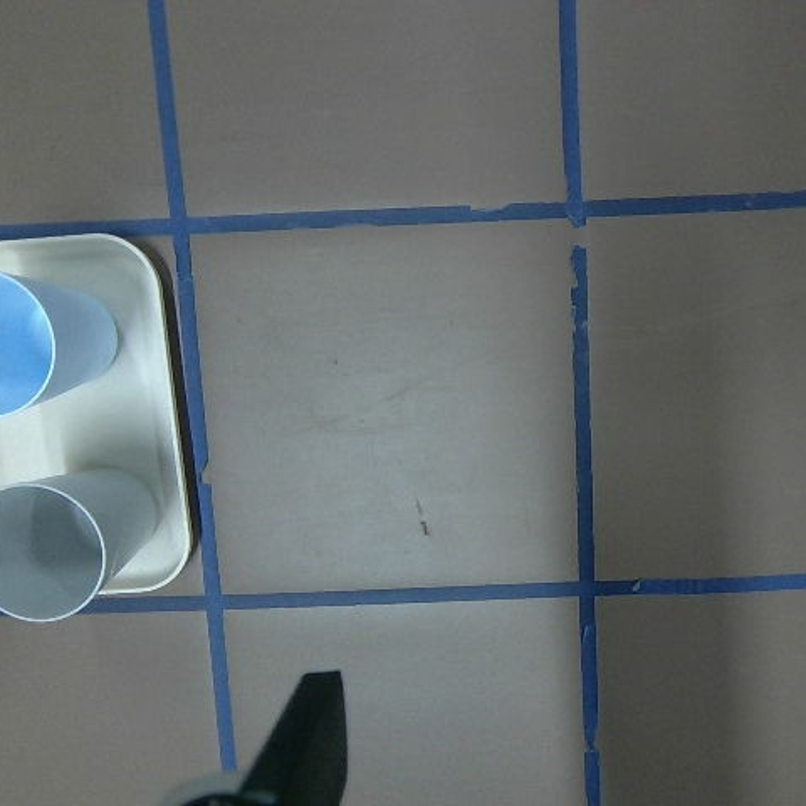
how much further forward from the jaw tips to the cup at (54, 538)
A rough figure will do. Spell it out. Answer: Thirty centimetres
how far left or right do the fingers have to go to be in line with the cup at (54, 538)
A rough figure will do. Spell it out. Answer: Twenty-nine centimetres to the left
